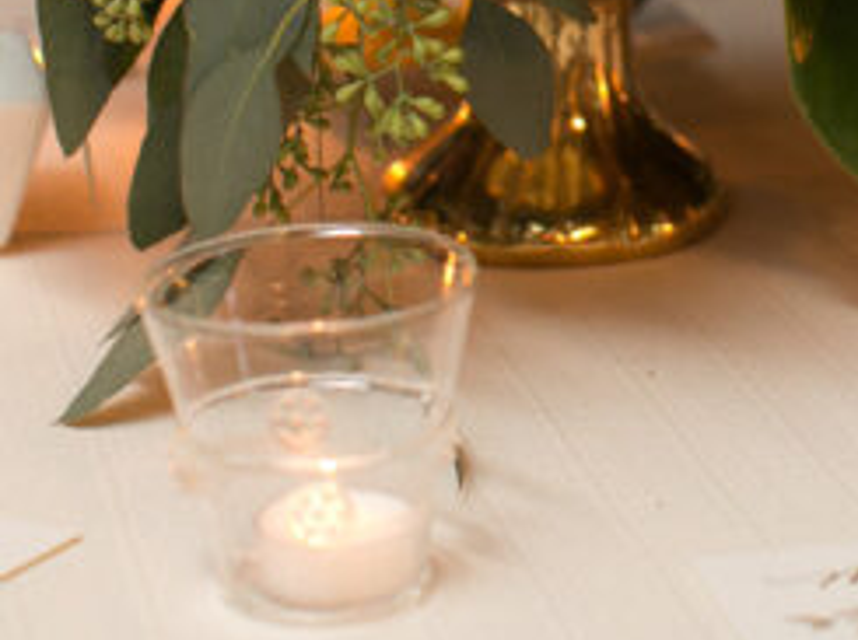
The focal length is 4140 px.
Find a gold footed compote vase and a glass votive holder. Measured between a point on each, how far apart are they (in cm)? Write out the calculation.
Gold footed compote vase: at (593, 64), depth ≈ 122.5 cm
Glass votive holder: at (316, 407), depth ≈ 99.1 cm
Gap across the image ≈ 8.4 cm
Depth gap = 122.5 − 99.1 = 23.4 cm
Total distance = √(gap across the image² + depth gap²) = √(8.4² + 23.4²) = 24.9 cm
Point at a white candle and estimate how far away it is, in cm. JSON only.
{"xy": [337, 547], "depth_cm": 97.7}
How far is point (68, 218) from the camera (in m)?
1.245
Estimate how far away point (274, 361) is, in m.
0.991
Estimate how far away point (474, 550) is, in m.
1.020
